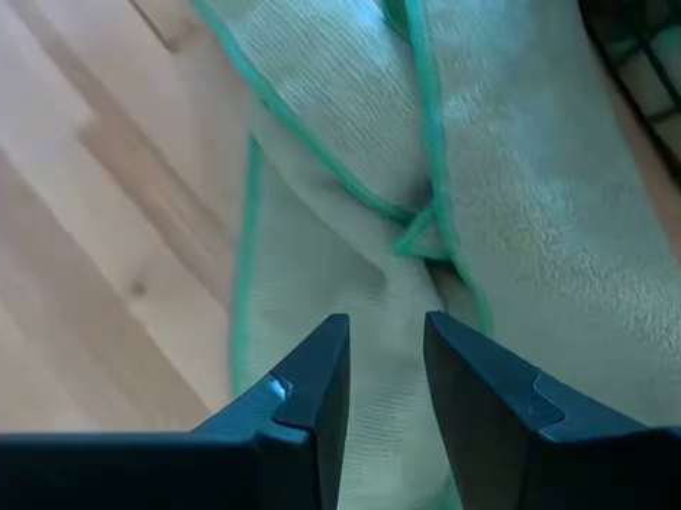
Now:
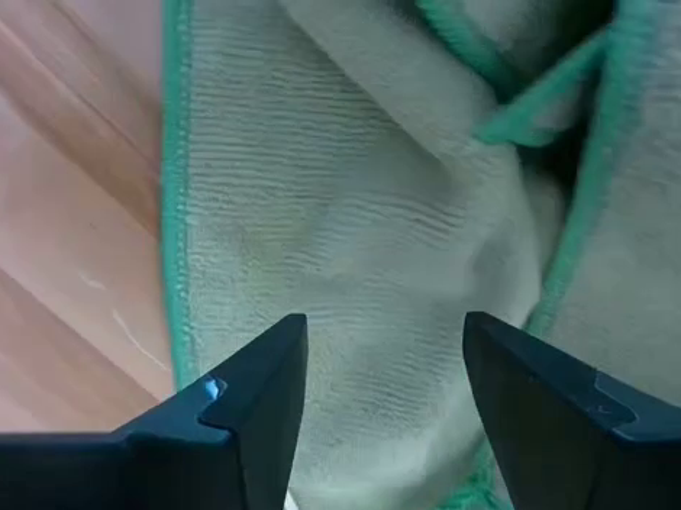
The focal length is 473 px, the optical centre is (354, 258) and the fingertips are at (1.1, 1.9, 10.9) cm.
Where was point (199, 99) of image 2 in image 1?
[259, 241]
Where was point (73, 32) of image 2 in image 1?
[193, 202]
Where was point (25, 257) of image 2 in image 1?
[161, 329]
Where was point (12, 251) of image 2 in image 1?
[155, 325]
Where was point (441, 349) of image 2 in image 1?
[398, 392]
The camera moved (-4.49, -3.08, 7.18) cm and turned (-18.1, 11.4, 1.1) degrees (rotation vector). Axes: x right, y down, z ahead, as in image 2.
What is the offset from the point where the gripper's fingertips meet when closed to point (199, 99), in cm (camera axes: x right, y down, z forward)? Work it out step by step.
In image 1: (259, 241)
Lens distortion: small
Without the rotation = (259, 241) rotated by (18.1, -11.4, -1.1) degrees = (143, 80)
Disparity in x = 143 − 199 = -56 px
Pixels from centre = 143 − 354 = -211 px
Depth = (focal length × move right − pixels from centre × move ahead) ÷ disparity = (473 × (-4.49) − (-211) × 7.18) ÷ (-56) = (-2123.77 − (-1514.98)) ÷ (-56) = -608.79 ÷ (-56) = 10.9 cm
Right of the camera = (x − centre x) × depth ÷ focal length = (199 − 354) × 10.9 ÷ 473 = -3.6 cm
Down from the camera = (y − centre y) × depth ÷ focal length = (99 − 258) × 10.9 ÷ 473 = -3.7 cm
Offset = (right, down, depth) − fingertips = (-3.6, -3.7, 10.9) − (1.1, 1.9, 10.9) = (-4.7, -5.6, 0.0) cm
Would closing now pinch that exact spot? no
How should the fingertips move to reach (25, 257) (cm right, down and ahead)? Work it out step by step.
In image 1: (161, 329)
Lens distortion: small
Without the rotation = (161, 329) rotated by (18.1, -11.4, -1.1) degrees = (39, 182)
Disparity in y = 182 − 257 = -75 px
Pixels from centre = 182 − 258 = -76 px
Depth = (focal length × move down − pixels from centre × move ahead) ÷ disparity = (473 × (-3.08) − (-76) × 7.18) ÷ (-75) = (-1456.84 − (-545.68)) ÷ (-75) = -911.16 ÷ (-75) = 12.1 cm
Right of the camera = (x − centre x) × depth ÷ focal length = (25 − 354) × 12.1 ÷ 473 = -8.4 cm
Down from the camera = (y − centre y) × depth ÷ focal length = (257 − 258) × 12.1 ÷ 473 = 0.0 cm
Offset = (right, down, depth) − fingertips = (-8.4, 0.0, 12.1) − (1.1, 1.9, 10.9) = (-9.5, -1.9, 1.2) cm
Would closing now pinch that exact spot? no
